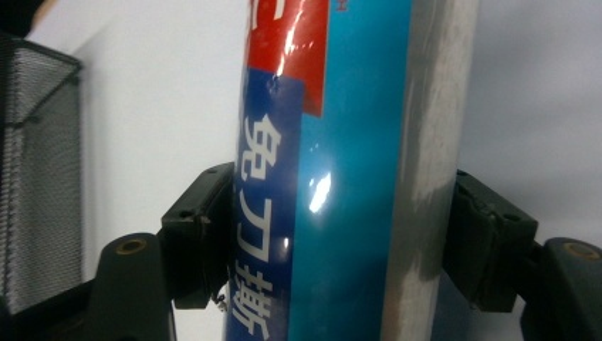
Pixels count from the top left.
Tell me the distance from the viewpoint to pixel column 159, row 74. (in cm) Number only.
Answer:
24.3
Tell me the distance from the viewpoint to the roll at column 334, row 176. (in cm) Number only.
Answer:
5.1
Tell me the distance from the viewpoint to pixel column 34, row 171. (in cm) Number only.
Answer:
24.8
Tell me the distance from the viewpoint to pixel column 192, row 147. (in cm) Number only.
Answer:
21.2
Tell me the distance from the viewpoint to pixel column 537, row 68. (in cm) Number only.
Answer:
11.1
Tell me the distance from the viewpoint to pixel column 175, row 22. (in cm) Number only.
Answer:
23.8
